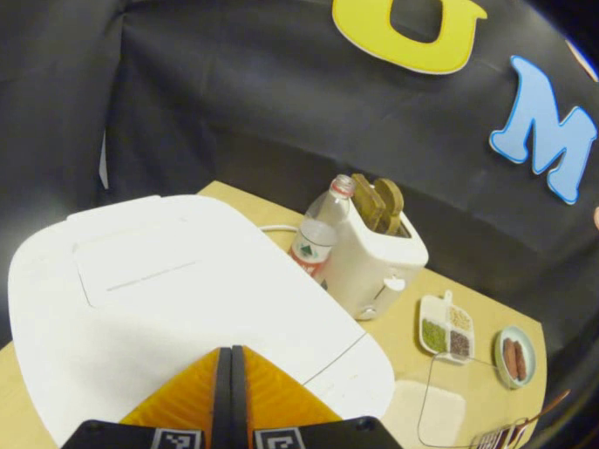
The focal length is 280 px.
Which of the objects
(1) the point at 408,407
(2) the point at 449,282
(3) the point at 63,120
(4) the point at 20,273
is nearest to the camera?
(4) the point at 20,273

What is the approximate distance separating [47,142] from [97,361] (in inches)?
25.86

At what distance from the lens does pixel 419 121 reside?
528mm

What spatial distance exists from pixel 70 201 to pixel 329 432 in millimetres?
834

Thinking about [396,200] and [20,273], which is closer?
[20,273]

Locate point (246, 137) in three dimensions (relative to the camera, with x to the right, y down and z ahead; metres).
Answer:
(-0.118, -0.236, 0.624)

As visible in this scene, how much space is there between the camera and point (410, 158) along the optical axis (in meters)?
0.578

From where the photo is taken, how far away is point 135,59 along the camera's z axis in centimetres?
51.8

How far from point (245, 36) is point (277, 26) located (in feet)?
0.252

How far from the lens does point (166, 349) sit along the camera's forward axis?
0.155 m

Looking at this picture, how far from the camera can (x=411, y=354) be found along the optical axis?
46.1cm

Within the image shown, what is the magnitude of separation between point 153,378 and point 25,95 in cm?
69.1

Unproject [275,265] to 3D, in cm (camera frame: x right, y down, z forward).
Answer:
(-2.2, 4.3, 25.7)

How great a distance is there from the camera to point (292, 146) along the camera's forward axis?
61.9cm

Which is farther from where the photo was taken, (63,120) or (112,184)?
(112,184)

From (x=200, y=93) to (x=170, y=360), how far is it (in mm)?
641

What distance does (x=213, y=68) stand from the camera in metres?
0.528

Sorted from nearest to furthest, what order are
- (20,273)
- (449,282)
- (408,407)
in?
(20,273) → (408,407) → (449,282)

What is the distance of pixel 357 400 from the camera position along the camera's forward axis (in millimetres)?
161

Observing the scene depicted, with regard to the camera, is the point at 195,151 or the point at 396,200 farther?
the point at 195,151

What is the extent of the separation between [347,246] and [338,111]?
12.95 inches

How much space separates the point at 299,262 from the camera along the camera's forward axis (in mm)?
485

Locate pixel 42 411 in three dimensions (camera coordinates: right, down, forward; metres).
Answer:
(-0.137, 0.127, 0.070)
